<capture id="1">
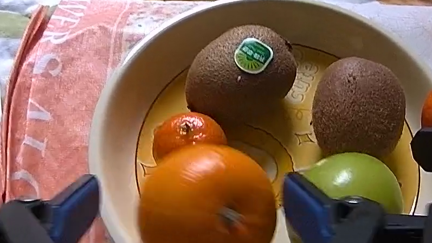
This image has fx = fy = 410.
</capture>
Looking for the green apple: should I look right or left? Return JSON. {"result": "right"}
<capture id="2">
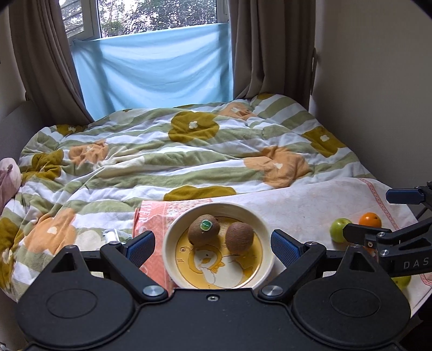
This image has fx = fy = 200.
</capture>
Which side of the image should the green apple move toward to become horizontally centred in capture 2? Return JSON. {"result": "left"}
